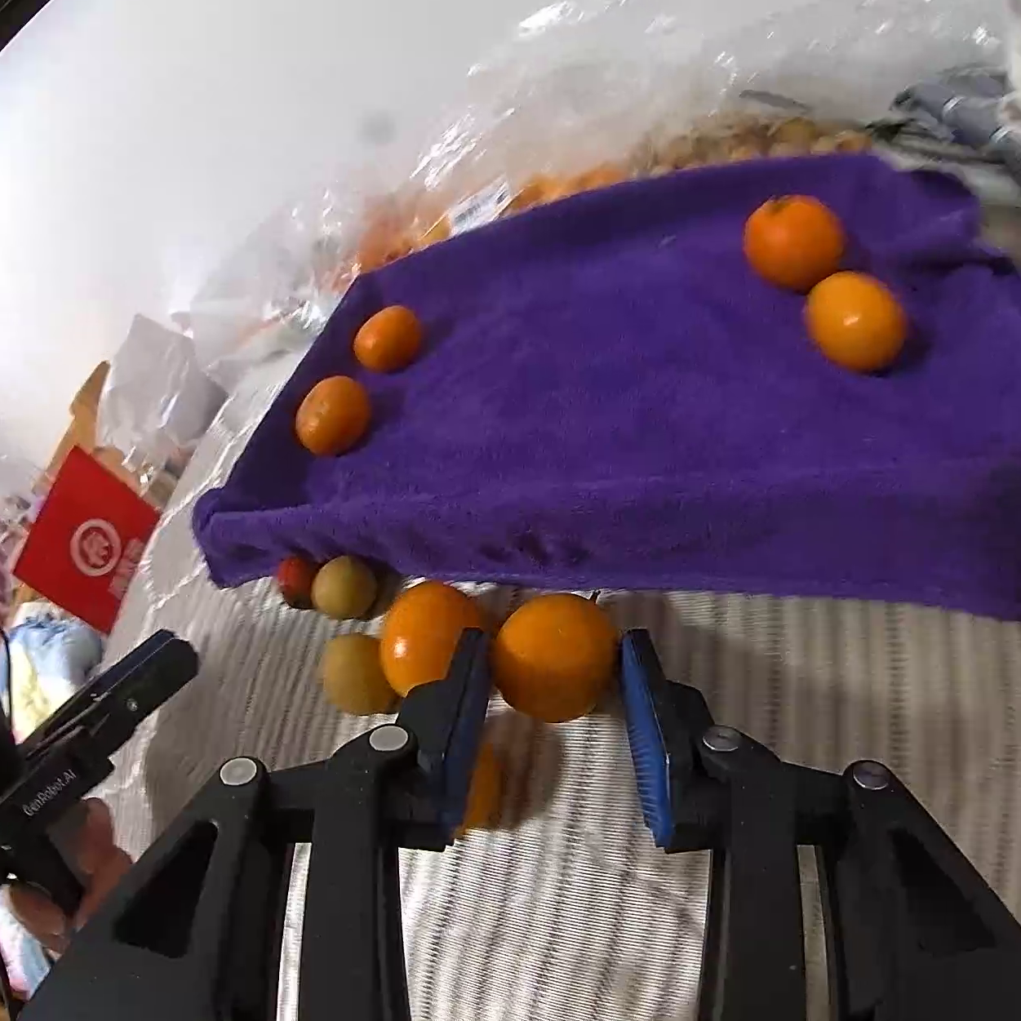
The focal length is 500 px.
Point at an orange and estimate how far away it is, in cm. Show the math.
Pixel: (556, 654)
Edge pixels: (491, 655), (617, 660)
Size in pixels = sqrt((617 - 491)^2 + (660 - 655)^2) = 126 px
True size ≈ 2.8 cm
Distance = focal length * true size / size in pixels = 500 * 2.8 / 126 = 11.1 cm
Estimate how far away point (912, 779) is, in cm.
8.2
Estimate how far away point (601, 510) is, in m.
0.117
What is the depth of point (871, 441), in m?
0.127
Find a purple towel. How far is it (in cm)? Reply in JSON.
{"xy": [668, 416], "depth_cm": 16.5}
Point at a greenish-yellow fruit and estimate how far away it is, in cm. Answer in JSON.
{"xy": [357, 672], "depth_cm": 14.1}
